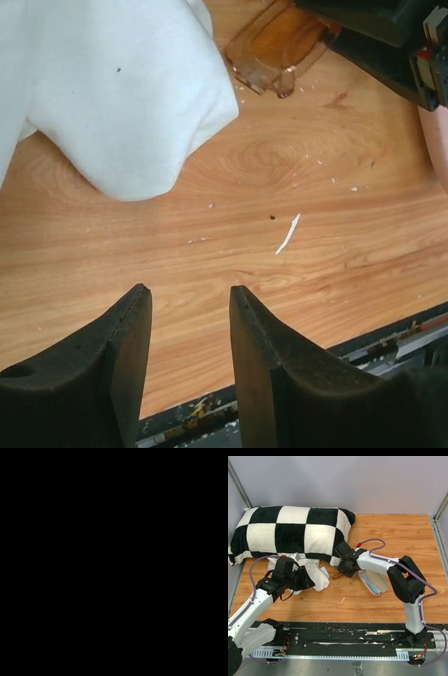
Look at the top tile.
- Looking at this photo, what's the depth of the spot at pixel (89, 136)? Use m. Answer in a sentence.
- The spot at pixel (89, 136) has a depth from the camera of 0.191 m.
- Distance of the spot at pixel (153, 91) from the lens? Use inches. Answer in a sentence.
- The spot at pixel (153, 91) has a depth from the camera of 7.8 in.
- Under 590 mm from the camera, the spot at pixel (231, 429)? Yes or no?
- yes
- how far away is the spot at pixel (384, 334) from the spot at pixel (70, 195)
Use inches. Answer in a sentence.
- The direct distance between the spot at pixel (70, 195) and the spot at pixel (384, 334) works out to 13.5 in.
